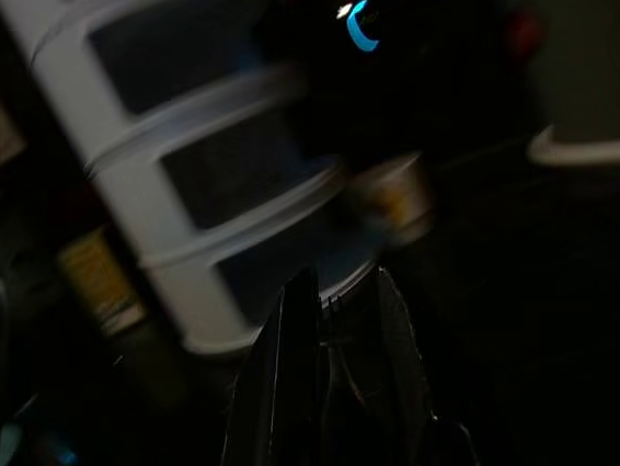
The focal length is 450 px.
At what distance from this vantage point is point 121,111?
348mm

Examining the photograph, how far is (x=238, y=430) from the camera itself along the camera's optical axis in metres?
0.067

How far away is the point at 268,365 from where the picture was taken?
0.074 m

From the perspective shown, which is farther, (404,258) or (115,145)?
(404,258)

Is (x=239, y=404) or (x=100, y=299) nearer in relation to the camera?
(x=239, y=404)

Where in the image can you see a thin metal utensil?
[340, 343]

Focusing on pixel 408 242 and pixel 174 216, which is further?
pixel 408 242

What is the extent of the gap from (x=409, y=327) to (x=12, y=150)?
0.811 m

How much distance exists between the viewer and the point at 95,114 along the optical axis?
35.8 cm

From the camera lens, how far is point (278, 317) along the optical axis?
0.085m

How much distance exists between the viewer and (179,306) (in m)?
0.422

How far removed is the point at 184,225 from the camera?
37.3 centimetres

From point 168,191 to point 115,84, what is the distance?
0.092m

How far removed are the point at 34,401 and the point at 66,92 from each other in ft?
1.237

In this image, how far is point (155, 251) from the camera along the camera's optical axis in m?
0.402

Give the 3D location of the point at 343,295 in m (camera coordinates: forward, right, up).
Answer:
(0.414, 0.031, -0.058)

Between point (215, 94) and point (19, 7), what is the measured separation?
0.557 ft

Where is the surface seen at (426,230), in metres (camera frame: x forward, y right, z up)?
(0.493, 0.130, 0.003)
